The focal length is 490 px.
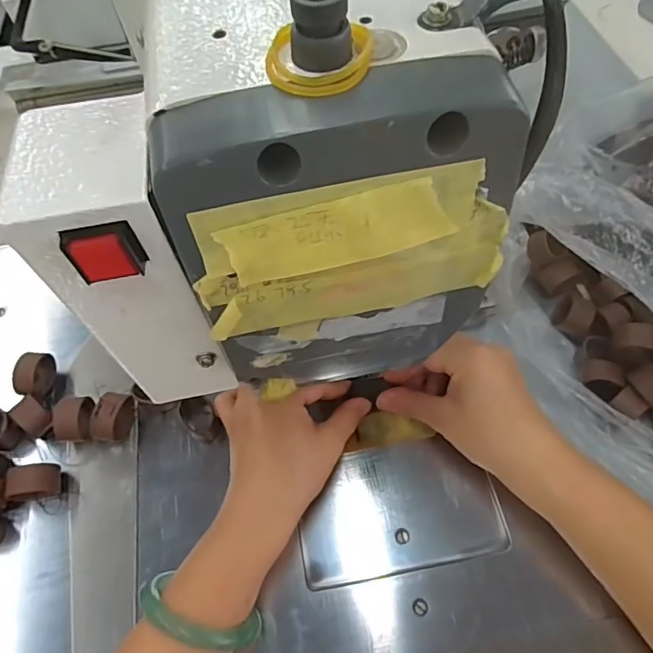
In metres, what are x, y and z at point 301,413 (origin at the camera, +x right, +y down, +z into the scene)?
(-0.015, 0.053, 0.299)

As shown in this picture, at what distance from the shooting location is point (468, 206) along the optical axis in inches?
6.19

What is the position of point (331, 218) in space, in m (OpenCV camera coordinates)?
(0.001, -0.033, 0.150)

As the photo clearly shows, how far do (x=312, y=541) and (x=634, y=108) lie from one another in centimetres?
40.8

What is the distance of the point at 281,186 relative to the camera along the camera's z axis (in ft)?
0.454

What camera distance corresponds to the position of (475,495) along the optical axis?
0.322 m

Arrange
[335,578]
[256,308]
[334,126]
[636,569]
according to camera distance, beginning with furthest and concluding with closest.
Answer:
[335,578]
[636,569]
[256,308]
[334,126]

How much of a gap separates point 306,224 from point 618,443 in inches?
11.44

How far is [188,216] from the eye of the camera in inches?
5.57

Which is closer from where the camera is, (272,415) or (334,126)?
(334,126)

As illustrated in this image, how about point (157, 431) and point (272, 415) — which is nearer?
point (272, 415)

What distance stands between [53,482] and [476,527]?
0.924 feet

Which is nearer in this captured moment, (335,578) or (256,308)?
(256,308)

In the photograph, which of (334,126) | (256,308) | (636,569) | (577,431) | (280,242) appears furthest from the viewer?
(577,431)

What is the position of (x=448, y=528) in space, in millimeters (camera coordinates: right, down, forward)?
(79, 130, 318)

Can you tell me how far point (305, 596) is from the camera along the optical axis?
0.301 m

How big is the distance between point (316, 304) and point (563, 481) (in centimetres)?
19.0

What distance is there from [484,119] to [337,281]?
2.63 inches

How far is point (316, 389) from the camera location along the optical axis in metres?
0.321

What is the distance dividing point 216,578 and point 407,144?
0.777 ft

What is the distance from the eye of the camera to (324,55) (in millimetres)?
140

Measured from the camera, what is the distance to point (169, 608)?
0.821 ft

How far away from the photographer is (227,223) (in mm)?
146
